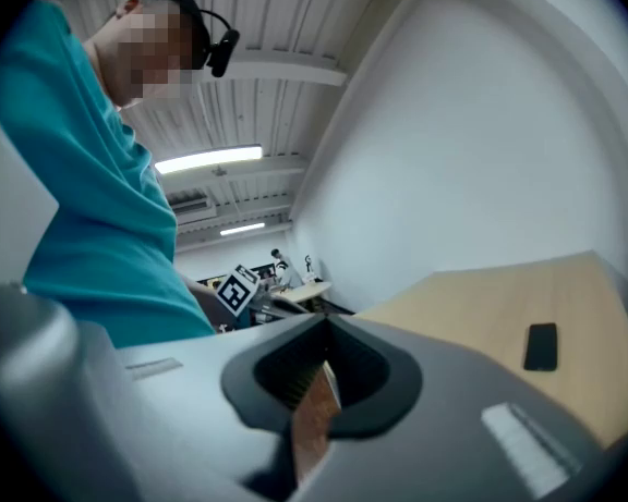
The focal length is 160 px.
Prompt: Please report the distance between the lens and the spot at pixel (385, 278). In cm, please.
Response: Roughly 158cm.

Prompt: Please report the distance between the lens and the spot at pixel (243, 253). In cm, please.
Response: Roughly 476cm.

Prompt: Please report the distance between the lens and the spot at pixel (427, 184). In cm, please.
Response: Roughly 89cm.

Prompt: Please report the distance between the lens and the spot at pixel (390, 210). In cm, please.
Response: Roughly 129cm.

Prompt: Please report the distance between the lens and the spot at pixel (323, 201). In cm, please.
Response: Roughly 249cm.

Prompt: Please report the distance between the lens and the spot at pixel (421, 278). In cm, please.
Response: Roughly 115cm.

